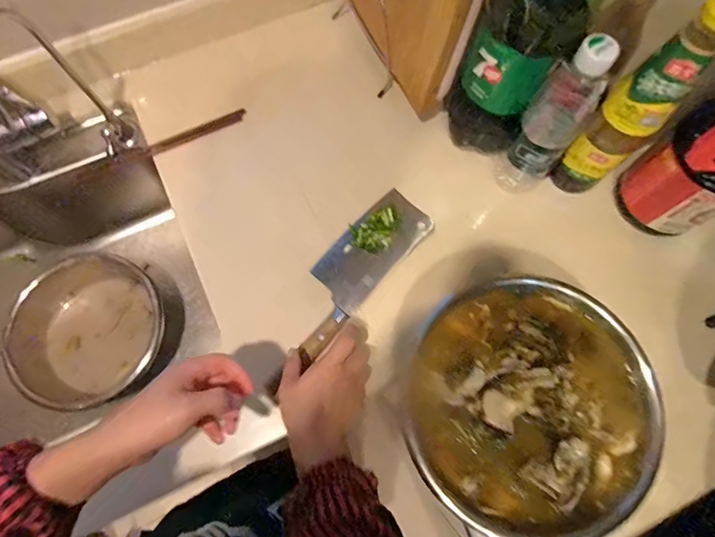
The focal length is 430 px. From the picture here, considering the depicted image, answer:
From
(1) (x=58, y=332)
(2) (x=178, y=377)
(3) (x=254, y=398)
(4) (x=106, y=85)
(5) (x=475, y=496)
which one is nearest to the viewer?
(2) (x=178, y=377)

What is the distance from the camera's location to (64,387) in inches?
27.70

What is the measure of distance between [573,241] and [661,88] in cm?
27.3

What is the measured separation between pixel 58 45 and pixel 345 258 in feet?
1.542

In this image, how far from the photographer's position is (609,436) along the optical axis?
1.376 feet

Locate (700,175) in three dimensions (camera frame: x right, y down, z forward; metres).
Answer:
(0.363, -0.098, 0.451)

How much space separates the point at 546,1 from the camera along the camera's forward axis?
0.380m

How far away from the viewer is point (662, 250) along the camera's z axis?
58.6cm

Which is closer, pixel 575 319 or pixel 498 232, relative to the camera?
pixel 575 319

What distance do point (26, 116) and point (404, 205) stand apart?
495mm

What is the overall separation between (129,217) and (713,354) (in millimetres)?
884

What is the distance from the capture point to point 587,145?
51.7 centimetres

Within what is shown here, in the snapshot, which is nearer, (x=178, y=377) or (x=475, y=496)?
(x=178, y=377)

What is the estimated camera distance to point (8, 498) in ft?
0.927

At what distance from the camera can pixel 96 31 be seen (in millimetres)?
575

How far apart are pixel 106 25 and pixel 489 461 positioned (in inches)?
28.14

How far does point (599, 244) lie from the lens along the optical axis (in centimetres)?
62.5

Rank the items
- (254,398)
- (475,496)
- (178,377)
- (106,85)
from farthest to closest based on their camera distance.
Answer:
(106,85), (254,398), (475,496), (178,377)

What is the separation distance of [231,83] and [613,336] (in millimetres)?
668

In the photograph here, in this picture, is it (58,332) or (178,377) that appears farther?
(58,332)

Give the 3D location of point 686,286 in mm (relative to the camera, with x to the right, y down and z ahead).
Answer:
(437, 24, 565)

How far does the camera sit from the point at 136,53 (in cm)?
61.9

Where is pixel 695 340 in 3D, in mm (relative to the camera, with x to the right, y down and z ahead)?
(429, 91, 541)
